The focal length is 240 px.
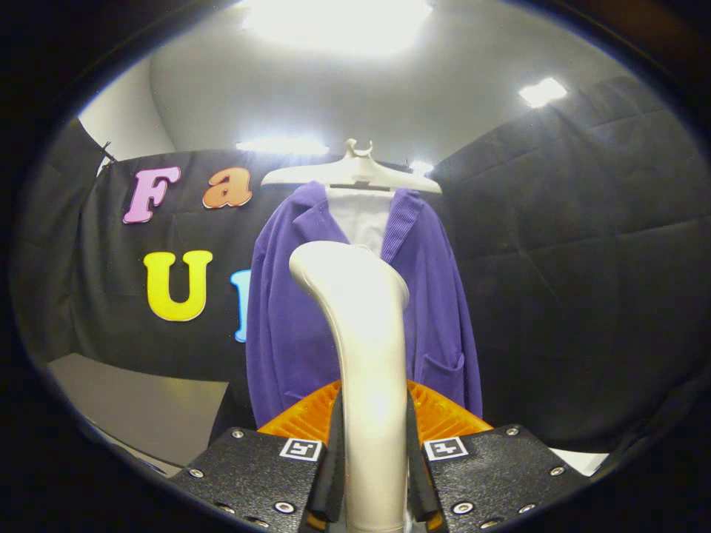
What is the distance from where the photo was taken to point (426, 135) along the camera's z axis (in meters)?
2.485

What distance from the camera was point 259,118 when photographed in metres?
2.000

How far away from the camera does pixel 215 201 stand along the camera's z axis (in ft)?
3.021

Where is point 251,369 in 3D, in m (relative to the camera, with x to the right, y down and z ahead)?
(-0.177, 0.191, 0.344)

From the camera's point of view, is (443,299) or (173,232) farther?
(173,232)

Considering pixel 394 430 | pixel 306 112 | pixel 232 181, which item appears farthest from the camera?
pixel 306 112

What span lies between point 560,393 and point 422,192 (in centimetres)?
76.6

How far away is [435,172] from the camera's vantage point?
1238 millimetres

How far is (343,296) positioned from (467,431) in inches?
3.92

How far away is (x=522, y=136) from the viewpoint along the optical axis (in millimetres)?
633

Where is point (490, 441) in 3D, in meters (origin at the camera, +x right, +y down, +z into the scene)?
(0.045, 0.069, 0.052)

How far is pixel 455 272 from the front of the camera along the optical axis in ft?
1.457

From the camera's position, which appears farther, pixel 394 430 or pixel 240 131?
pixel 240 131

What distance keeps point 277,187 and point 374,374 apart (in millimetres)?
455

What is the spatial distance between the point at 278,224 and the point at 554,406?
914mm

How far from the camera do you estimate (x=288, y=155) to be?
111.7cm

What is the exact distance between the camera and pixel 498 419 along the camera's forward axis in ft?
1.918

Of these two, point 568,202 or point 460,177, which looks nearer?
point 568,202

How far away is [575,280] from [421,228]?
0.487 m

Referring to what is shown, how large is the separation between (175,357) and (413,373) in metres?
0.890

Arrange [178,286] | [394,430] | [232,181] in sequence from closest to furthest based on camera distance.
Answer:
1. [394,430]
2. [178,286]
3. [232,181]

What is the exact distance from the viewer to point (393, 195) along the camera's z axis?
46.2 cm

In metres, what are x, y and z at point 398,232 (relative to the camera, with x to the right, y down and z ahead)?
(0.073, -0.068, 0.415)
